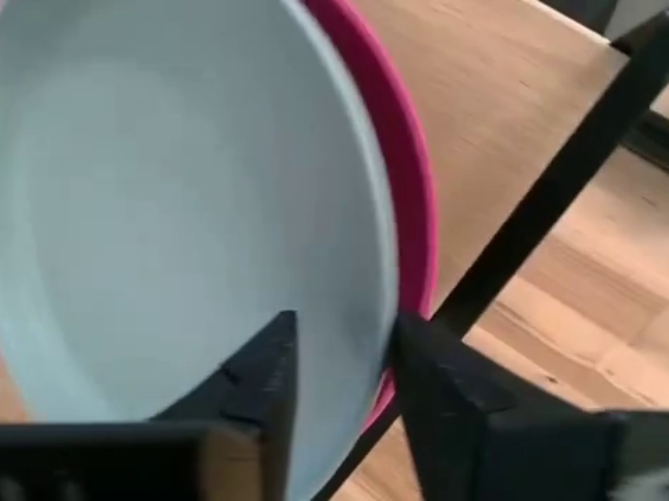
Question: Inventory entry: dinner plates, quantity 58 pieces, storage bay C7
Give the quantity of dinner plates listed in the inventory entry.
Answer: 58 pieces

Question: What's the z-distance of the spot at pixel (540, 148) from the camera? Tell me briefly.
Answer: 16.2 centimetres or so.

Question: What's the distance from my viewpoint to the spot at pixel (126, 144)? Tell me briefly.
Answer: It's roughly 15.9 centimetres from the lens.

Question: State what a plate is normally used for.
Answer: Serving or holding food

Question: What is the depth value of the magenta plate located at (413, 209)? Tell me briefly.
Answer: 13.0 centimetres or so.

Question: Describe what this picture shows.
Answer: A close-up from a gripper camera shows dark gripper fingers at the edge of a pale, round dish with a bright pink one behind it, above wooden surfaces.

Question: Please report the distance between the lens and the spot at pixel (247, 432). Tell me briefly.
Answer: It's 5.3 centimetres away.

